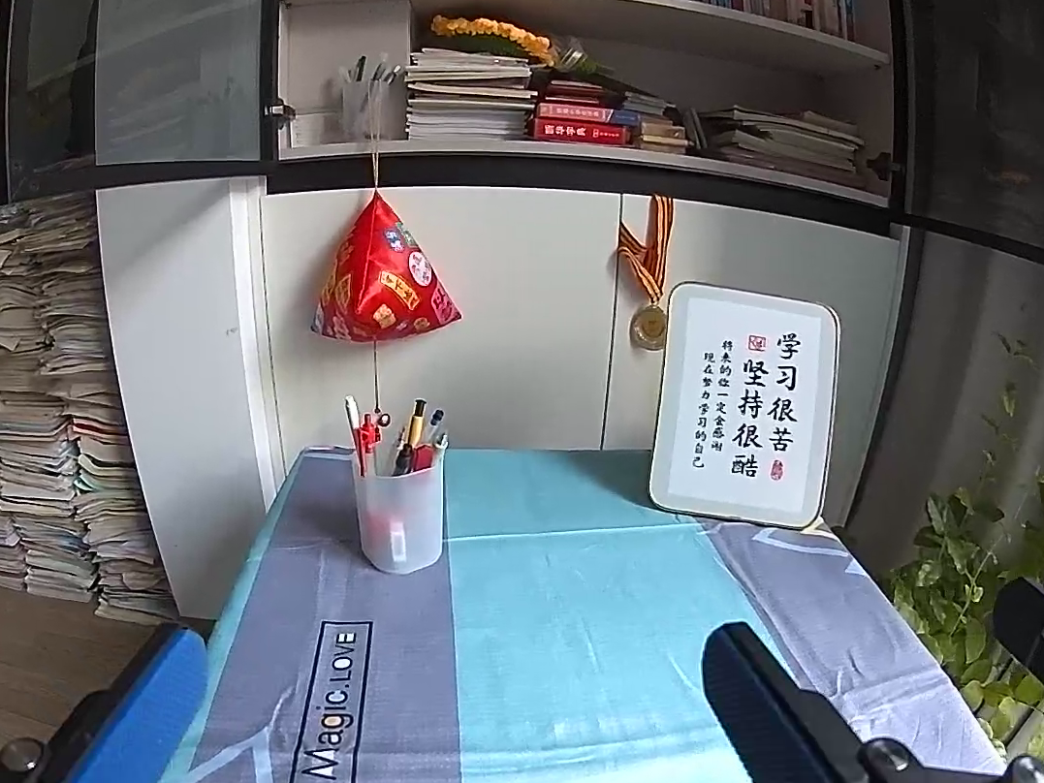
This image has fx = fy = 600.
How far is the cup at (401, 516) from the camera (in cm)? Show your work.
True size ≈ 7.2 cm
Endpoints: (357, 520), (443, 513)
Size in pixels = √((443 − 357)² + (520 − 513)²) = 86 px
Depth = focal length × true size ÷ size in pixels = 600 × 7.2 ÷ 86 = 50.2 cm
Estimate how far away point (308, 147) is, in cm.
75.9
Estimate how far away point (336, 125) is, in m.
0.801
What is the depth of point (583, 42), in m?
0.906
